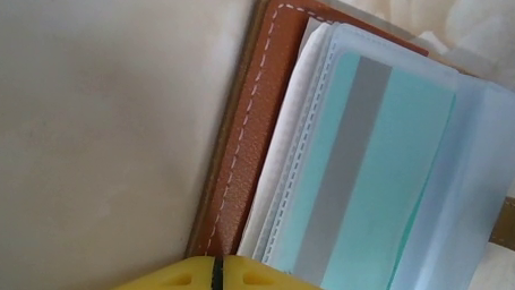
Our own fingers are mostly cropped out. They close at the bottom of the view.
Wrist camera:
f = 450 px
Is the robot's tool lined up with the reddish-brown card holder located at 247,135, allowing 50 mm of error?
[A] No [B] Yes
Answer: [B] Yes
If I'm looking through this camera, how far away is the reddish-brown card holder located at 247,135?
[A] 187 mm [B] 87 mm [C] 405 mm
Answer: [B] 87 mm
